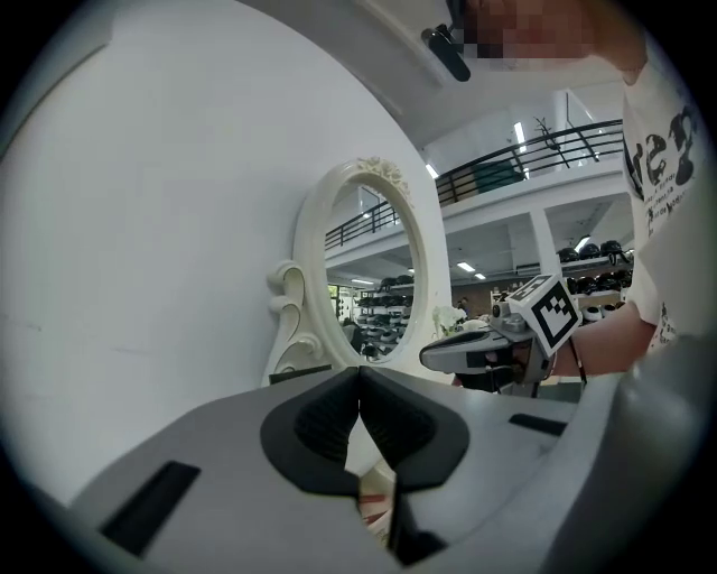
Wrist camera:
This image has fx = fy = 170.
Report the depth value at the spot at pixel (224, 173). 10.1 in.
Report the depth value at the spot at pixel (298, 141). 14.7 in.
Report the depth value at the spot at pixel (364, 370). 4.0 in.
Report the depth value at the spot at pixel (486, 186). 93.7 in.
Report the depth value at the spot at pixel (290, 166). 14.1 in.
